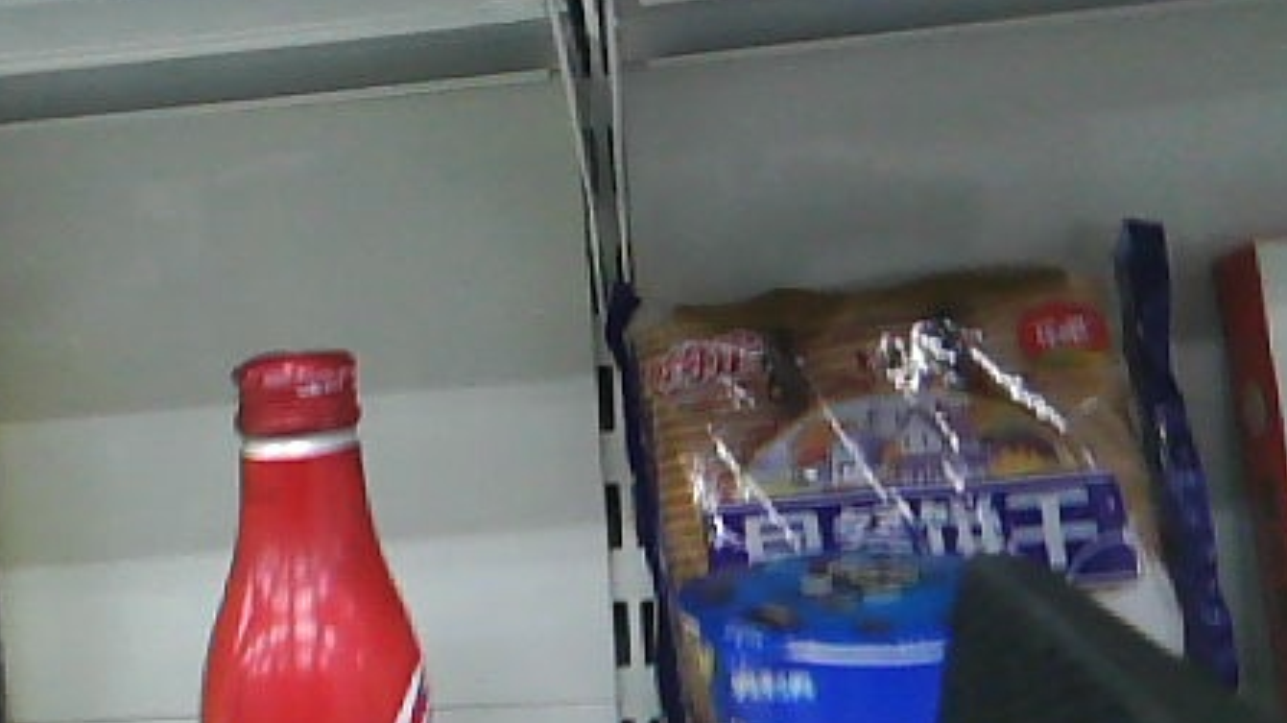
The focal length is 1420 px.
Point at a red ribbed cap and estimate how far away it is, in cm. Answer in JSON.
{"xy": [292, 393], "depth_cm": 31.8}
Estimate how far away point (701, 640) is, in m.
0.38
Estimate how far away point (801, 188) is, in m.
0.58
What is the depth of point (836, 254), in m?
0.58
